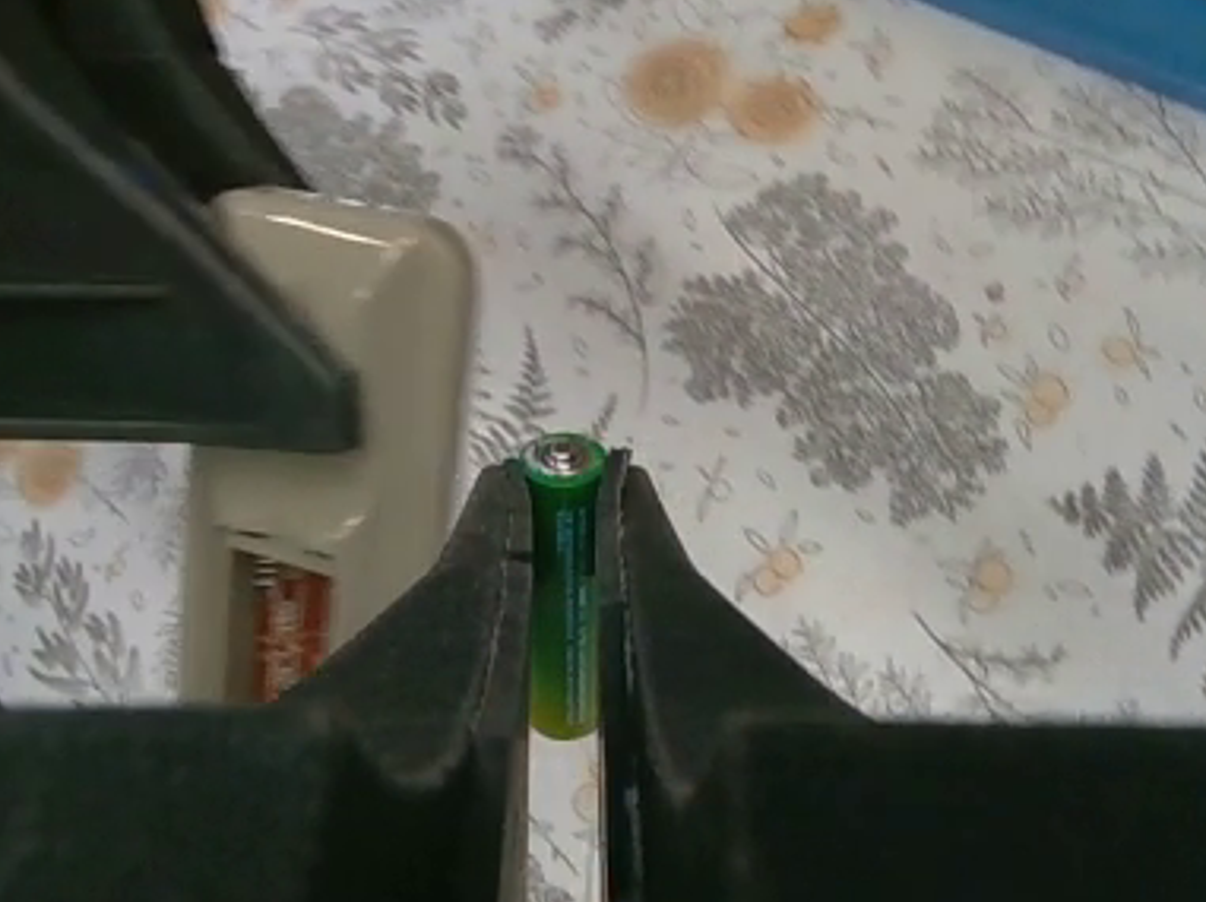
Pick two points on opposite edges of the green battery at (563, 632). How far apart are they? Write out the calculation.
True span ≈ 3.3 cm
Edges: (563, 435), (563, 739)
Span in pixels = 739 − 435 = 304 px
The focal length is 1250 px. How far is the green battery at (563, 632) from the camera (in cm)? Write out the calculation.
Depth = focal length × true span ÷ span in pixels = 1250 × 3.3 ÷ 304 = 13.6 cm
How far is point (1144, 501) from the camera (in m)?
0.36
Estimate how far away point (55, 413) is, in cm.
20.0
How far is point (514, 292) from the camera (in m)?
0.45
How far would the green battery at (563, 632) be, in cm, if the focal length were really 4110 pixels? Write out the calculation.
Depth = focal length × true span ÷ span in pixels = 4110 × 3.3 ÷ 304 = 44.6 cm
